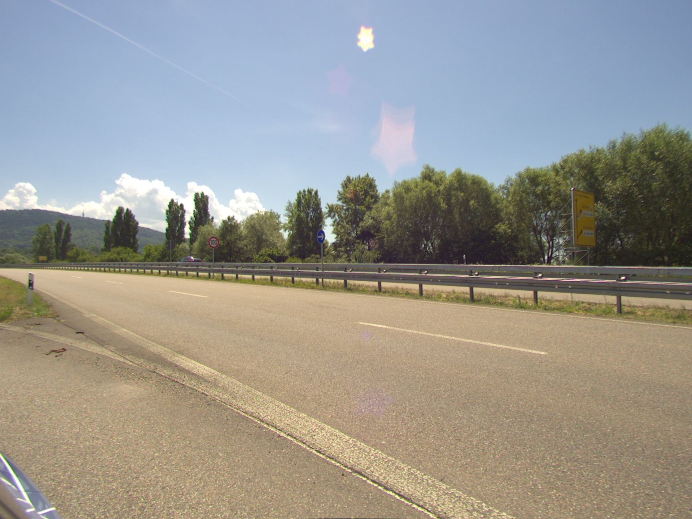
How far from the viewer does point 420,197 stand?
3912 centimetres

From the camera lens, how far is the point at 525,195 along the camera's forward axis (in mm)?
35534

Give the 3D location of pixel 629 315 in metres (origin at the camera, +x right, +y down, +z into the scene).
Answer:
(5.93, 1.15, 8.90)

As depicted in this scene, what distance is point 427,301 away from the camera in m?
12.5

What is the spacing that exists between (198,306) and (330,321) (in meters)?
5.23

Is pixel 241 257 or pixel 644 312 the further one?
pixel 241 257

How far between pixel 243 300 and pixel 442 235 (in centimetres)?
2790

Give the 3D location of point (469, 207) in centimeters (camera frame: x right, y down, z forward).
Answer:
(1045, -427, 3641)

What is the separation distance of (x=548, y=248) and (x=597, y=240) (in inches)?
579

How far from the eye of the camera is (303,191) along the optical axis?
200 feet

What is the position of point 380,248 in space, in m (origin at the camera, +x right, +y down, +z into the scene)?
(3.61, -1.05, 44.44)

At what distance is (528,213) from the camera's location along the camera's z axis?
3575 centimetres

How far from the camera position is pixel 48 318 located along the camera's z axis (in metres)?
10.6

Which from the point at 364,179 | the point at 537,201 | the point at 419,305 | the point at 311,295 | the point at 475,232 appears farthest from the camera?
the point at 364,179

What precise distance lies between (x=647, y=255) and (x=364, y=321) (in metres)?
25.2

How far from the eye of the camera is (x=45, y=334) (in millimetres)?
8378

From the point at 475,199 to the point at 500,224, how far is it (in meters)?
4.08

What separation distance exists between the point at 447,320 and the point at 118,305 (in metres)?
9.92

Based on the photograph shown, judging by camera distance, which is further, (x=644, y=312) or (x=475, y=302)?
(x=475, y=302)

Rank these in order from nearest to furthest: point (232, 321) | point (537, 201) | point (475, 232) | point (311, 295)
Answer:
1. point (232, 321)
2. point (311, 295)
3. point (537, 201)
4. point (475, 232)

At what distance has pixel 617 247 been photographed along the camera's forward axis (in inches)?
1195

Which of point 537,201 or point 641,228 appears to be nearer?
point 641,228

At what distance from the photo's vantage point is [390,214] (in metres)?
38.8
